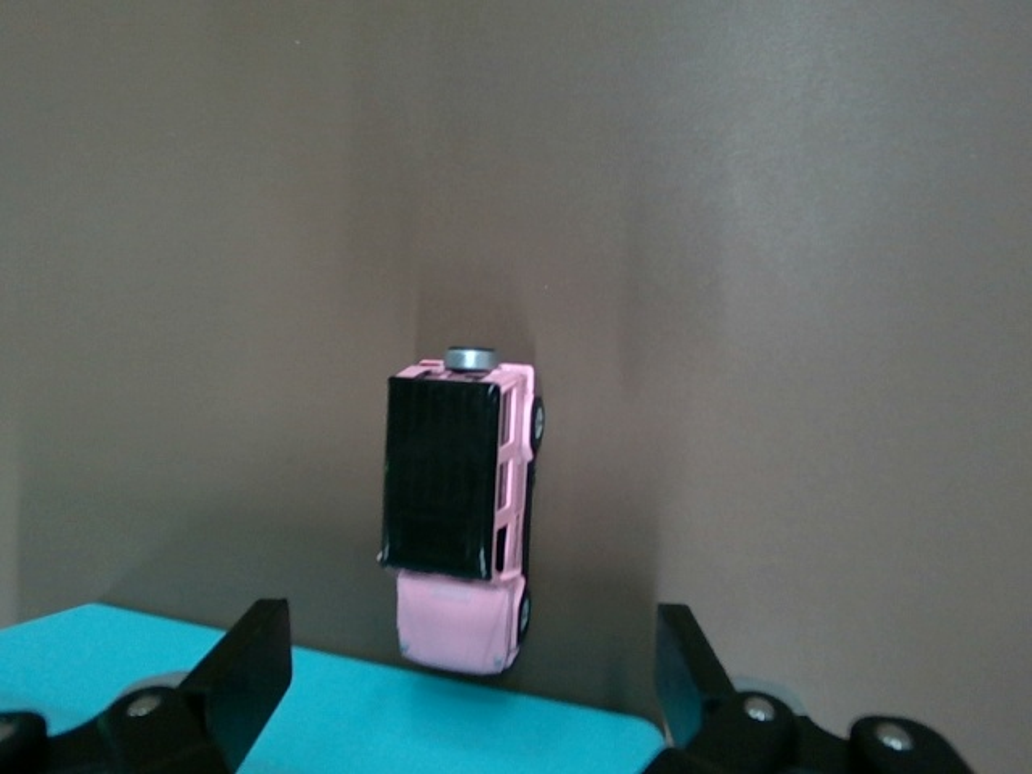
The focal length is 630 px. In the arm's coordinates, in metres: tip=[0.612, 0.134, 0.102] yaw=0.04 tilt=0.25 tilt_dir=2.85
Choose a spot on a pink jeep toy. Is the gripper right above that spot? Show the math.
Pink jeep toy: pixel (463, 411)
Going straight down, the gripper lands at: (551, 520)
Gap right in the image ≈ -0.018 m
Gap up in the image ≈ 0.051 m
Image right, in the arm's axes = (cos(yaw), sin(yaw)) = (cos(0.04), sin(0.04)) = (0.999, 0.040)
Image up, in the arm's axes = (-sin(yaw), cos(yaw)) = (-0.040, 0.999)
Move = gap right × image right + gap up × image up = -0.018 × (0.999, 0.040) + 0.051 × (-0.040, 0.999) = (-0.020, 0.050) m
Goal = tip + move = (0.612, 0.134) + (-0.020, 0.050) = (0.592, 0.184) m
Distance to move = √((-0.020)² + 0.050²) = 0.054 m
Lined up (within 0.02 m)? 0.054 ≥ 0.02, so no
